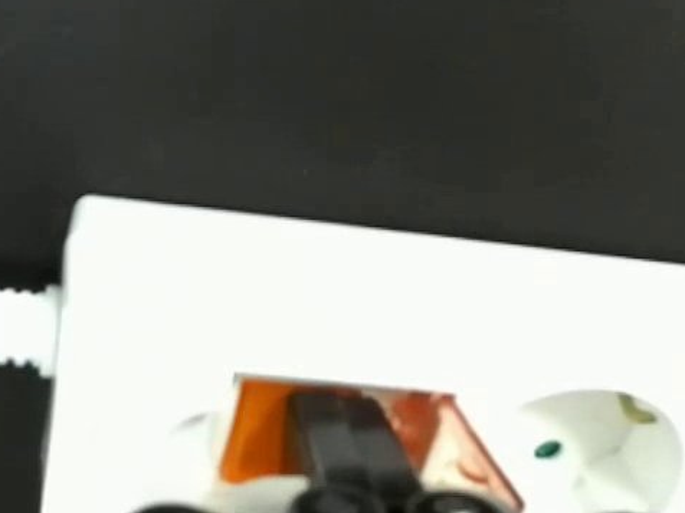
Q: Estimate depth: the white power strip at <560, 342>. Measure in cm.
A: 19.1 centimetres
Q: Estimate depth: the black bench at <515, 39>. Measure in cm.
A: 19.2 centimetres
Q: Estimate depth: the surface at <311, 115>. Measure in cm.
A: 19.1 centimetres
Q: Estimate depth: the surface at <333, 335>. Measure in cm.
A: 18.0 centimetres
